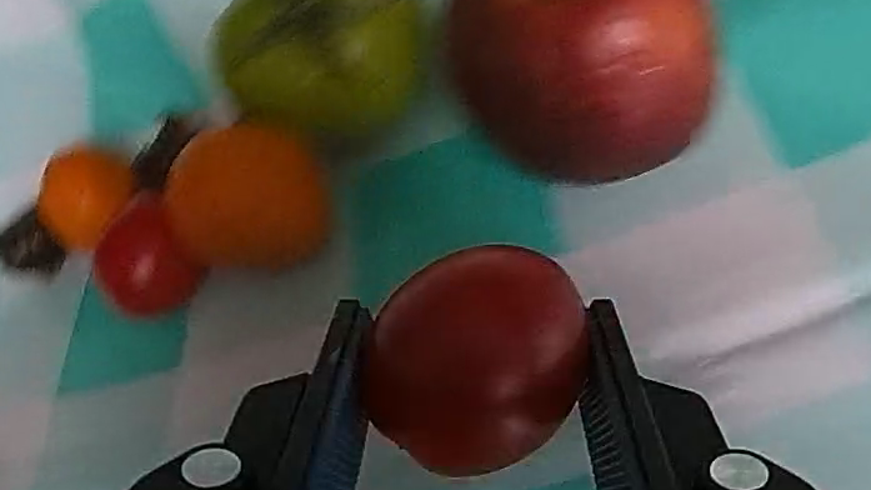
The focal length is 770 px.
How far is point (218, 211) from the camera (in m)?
0.190
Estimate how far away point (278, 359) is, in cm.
19.1
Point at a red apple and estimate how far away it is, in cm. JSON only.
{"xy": [581, 43], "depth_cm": 16.0}
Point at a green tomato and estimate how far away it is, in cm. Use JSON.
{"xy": [320, 39], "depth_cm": 20.6}
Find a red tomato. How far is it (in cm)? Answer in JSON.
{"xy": [476, 360], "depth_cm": 10.4}
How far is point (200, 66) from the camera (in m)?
0.270
